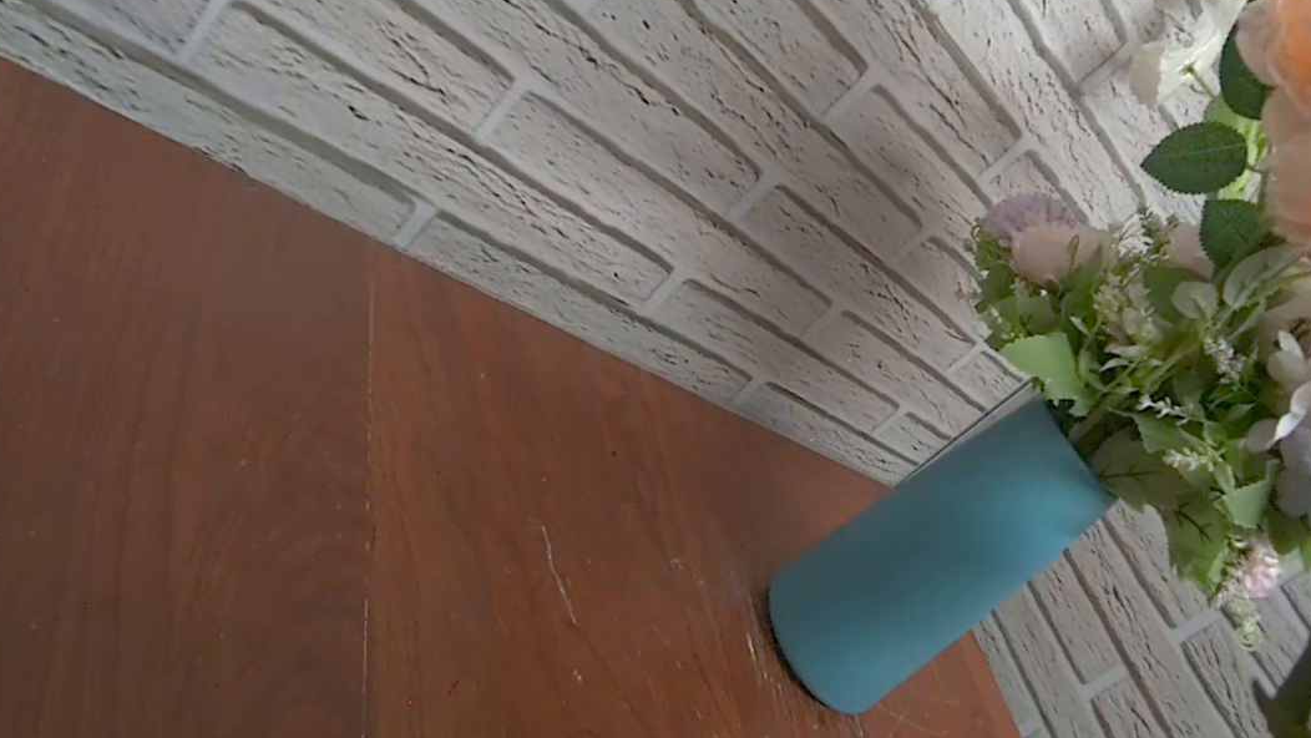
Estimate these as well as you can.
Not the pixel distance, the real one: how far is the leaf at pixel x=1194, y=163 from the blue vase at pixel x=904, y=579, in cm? 26.4 centimeters
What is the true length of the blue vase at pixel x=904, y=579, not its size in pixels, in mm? 211 millimeters
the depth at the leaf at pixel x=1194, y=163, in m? 0.360 meters
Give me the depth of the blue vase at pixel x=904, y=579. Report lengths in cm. 49.4 centimeters
